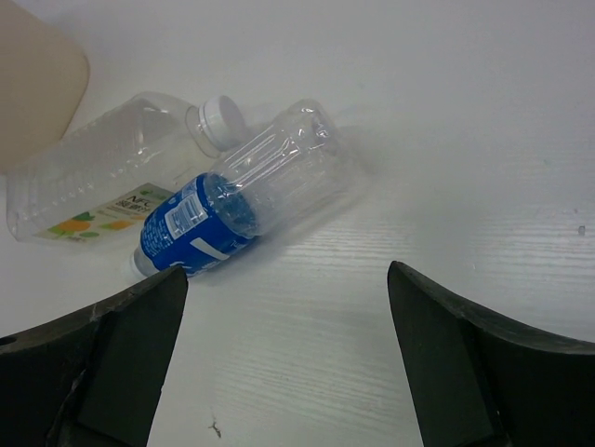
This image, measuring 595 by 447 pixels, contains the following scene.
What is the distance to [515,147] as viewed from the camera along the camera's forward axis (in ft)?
0.76

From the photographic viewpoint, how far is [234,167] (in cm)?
25.9

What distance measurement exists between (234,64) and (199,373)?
0.28 meters

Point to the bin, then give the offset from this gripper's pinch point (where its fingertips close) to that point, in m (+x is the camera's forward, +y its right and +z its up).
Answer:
(33, 78), offset (0.236, -0.277, 0.175)

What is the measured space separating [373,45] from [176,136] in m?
0.17

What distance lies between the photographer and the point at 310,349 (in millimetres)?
265

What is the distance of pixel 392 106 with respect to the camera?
272 mm

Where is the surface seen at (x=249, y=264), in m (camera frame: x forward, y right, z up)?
(0.299, -0.040, -0.031)

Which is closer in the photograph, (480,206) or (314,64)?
(480,206)

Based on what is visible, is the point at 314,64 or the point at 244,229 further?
the point at 314,64

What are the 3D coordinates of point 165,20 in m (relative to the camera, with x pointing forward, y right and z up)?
(0.398, -0.146, 0.224)

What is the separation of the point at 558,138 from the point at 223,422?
30.7cm

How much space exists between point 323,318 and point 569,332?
148 mm

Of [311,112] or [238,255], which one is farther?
[238,255]

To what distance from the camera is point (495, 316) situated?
0.09 meters

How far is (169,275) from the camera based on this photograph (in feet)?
0.44

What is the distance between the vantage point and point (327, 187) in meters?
0.28

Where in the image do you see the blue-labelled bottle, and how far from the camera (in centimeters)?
(243,199), 25.6 centimeters

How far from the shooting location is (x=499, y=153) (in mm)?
236
